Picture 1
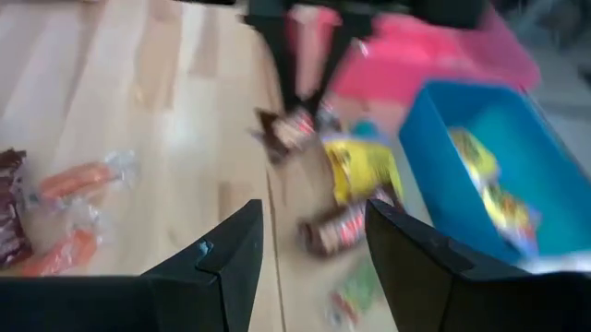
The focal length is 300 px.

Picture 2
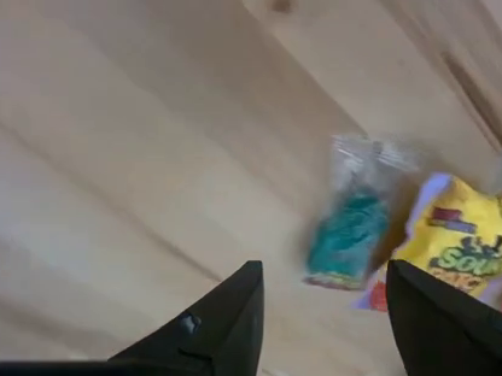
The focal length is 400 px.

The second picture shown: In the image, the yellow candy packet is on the right.
